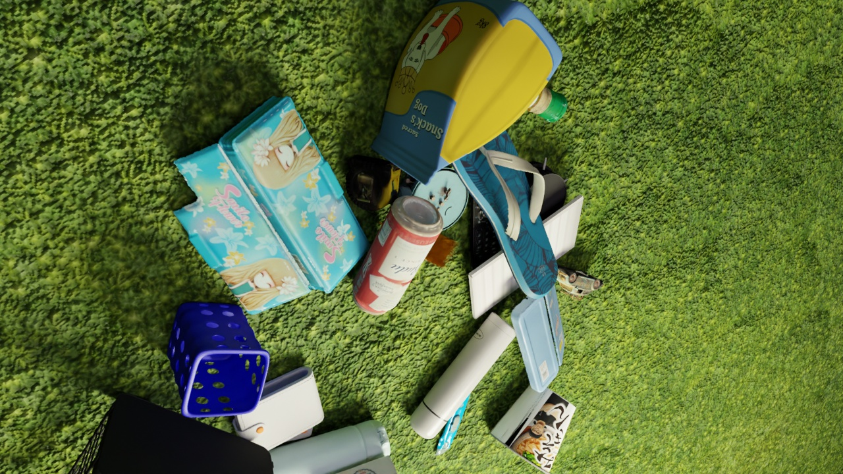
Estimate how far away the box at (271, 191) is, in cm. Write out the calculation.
Edge pixels: (233, 127), (329, 293)
True size parallel to the image plane ≈ 22.0 cm
Size in pixels = √((329 - 233)² + (293 - 127)²) = 192 px
Focal length ≈ 600 px
Depth = focal length · true size / size in pixels = 600 · 22.0 / 192 = 68.8 cm
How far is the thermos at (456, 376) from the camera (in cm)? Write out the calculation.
Edge pixels: (504, 321), (416, 433)
True size parallel to the image plane ≈ 22.7 cm
Size in pixels = √((504 - 416)² + (433 - 321)²) = 142 px
Depth = focal length · true size / size in pixels = 600 · 22.7 / 142 = 95.9 cm
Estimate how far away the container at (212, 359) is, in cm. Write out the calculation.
Edge pixels: (216, 302), (216, 416)
True size parallel to the image plane ≈ 13.1 cm
Size in pixels = 416 - 302 = 114 px
Depth = focal length · true size / size in pixels = 600 · 13.1 / 114 = 68.9 cm
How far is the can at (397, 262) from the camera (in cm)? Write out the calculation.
Edge pixels: (425, 199), (368, 313)
True size parallel to the image plane ≈ 16.0 cm
Size in pixels = √((425 - 368)² + (313 - 199)²) = 127 px
Depth = focal length · true size / size in pixels = 600 · 16.0 / 127 = 75.6 cm
